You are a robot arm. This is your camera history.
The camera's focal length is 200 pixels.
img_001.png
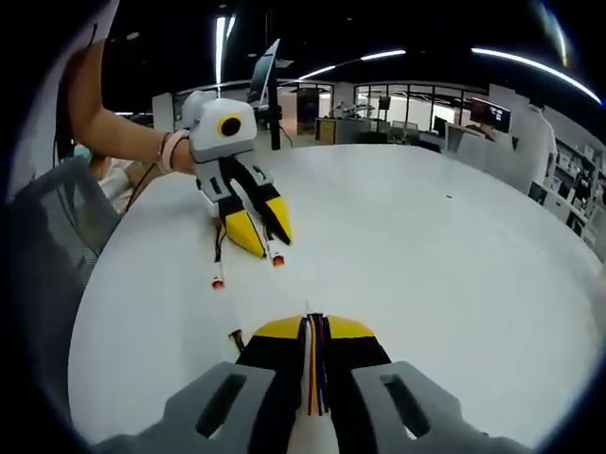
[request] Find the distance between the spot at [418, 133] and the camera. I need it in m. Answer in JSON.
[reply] {"estimate_m": 3.77}
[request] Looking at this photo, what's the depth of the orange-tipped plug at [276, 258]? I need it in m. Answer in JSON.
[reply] {"estimate_m": 0.18}
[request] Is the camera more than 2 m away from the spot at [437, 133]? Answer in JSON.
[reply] {"estimate": true}
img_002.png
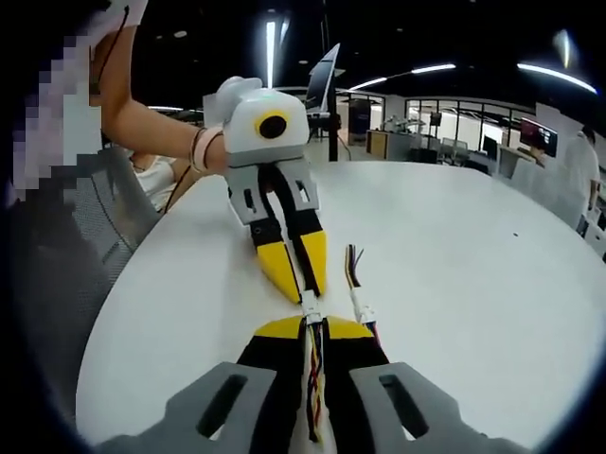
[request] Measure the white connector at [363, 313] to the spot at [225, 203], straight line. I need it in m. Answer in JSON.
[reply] {"estimate_m": 0.30}
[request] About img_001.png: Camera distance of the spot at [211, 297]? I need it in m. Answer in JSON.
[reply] {"estimate_m": 0.14}
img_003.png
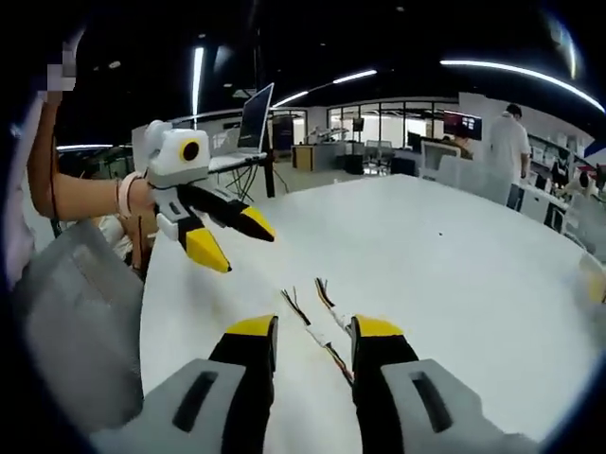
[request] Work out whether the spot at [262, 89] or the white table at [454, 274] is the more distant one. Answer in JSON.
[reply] {"estimate": "spot at [262, 89]"}
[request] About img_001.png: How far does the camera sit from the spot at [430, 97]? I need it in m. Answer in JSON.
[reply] {"estimate_m": 3.68}
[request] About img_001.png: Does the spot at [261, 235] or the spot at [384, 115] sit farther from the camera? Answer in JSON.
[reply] {"estimate": "spot at [384, 115]"}
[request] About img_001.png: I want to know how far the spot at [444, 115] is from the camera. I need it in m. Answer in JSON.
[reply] {"estimate_m": 3.57}
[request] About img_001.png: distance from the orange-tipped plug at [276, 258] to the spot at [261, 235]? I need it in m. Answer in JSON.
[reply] {"estimate_m": 0.05}
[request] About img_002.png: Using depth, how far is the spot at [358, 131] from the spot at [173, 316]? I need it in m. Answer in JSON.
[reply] {"estimate_m": 6.20}
